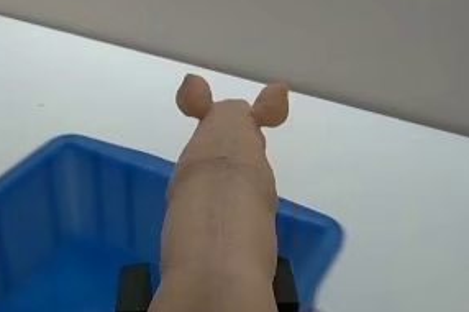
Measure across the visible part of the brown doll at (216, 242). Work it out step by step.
Real size ≈ 2.7 cm
Opposite edges: (163, 237), (276, 249)
Size in the image = √((276 - 163)² + (249 - 237)²) = 114 px
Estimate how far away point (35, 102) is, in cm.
57.2
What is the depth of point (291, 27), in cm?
57.8
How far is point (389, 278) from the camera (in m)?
0.395
